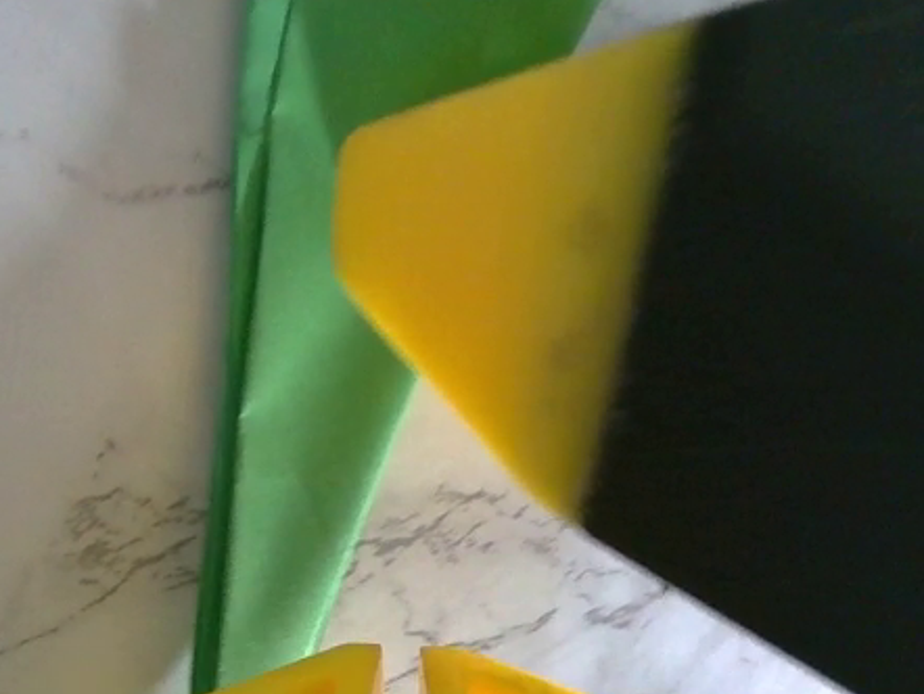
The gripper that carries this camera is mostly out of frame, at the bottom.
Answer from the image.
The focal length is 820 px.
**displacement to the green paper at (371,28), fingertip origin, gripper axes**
left 0.4 cm / up 6.7 cm / forward 3.6 cm

